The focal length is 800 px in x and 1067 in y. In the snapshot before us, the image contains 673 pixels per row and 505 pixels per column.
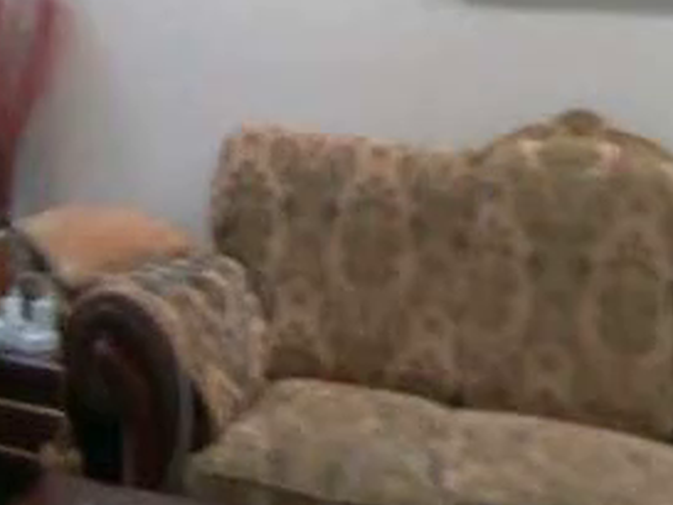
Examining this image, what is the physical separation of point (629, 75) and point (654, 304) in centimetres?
56.2

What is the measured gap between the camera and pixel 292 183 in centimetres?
229.1

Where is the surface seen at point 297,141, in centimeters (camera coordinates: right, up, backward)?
(-11.8, 24.0, -230.4)

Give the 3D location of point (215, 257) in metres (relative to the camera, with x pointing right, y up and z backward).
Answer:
(-0.350, -0.009, -2.274)

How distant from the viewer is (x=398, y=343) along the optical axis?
2.198 m

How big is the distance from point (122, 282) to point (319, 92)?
974 millimetres

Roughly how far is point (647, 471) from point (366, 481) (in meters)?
0.622

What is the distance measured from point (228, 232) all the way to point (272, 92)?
0.463 meters

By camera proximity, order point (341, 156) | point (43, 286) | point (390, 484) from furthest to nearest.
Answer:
1. point (341, 156)
2. point (43, 286)
3. point (390, 484)

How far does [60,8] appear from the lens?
270.1cm

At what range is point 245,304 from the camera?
220.5cm

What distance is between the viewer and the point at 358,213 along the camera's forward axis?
88.90 inches

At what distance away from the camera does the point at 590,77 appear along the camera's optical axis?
2419 mm

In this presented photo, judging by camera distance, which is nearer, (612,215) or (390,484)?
(390,484)

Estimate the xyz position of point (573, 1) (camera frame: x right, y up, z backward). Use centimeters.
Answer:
(67.9, 54.9, -241.1)

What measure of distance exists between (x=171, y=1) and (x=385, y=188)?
0.924 m

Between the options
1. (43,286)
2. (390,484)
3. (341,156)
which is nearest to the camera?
(390,484)

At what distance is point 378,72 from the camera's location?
2.524m

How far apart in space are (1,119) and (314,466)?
1.549 meters

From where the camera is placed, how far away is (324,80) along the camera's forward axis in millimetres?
2555

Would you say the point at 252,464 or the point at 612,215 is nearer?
the point at 252,464

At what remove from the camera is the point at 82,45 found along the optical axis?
8.842 ft
